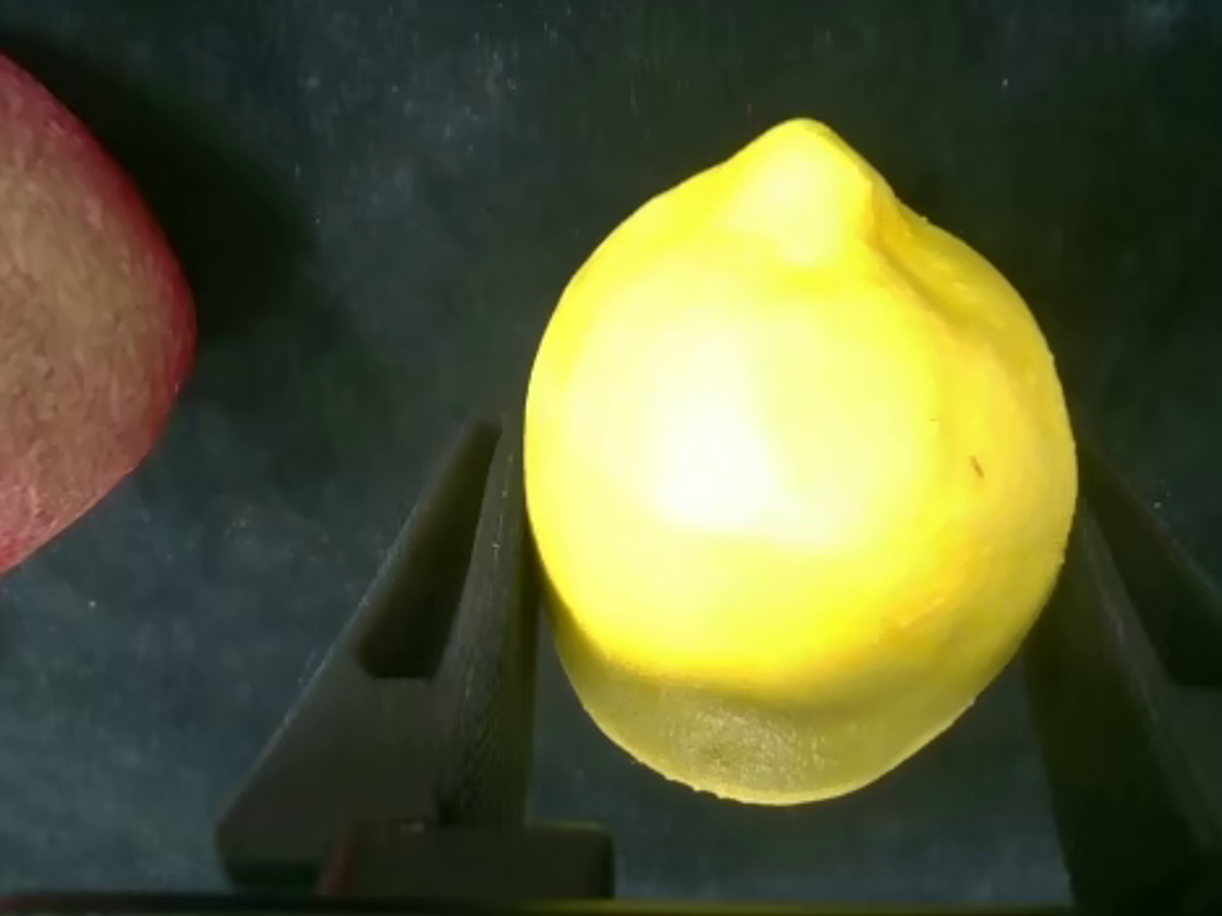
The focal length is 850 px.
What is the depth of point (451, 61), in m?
0.101
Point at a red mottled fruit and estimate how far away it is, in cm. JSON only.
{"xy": [35, 310], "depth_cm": 8.9}
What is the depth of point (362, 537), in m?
0.140
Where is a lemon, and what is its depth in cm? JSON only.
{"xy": [802, 467], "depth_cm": 7.7}
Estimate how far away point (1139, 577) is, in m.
0.097
